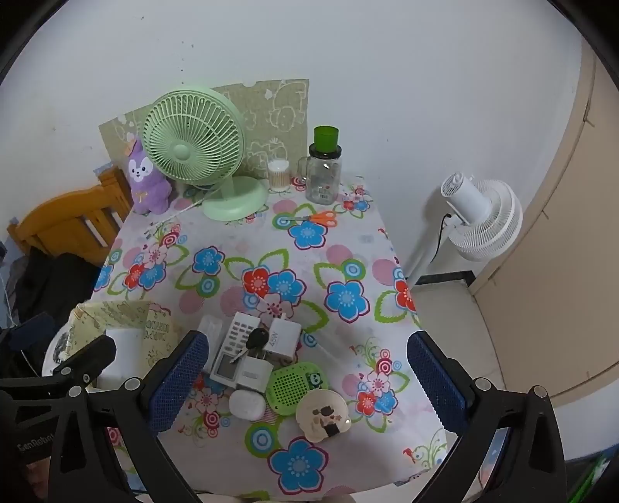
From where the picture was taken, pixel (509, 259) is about 91.8 cm away.
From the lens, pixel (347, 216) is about 55.2 cm away.
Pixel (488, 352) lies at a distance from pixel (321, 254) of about 128.0 cm.
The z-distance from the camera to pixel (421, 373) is 9.1 cm.
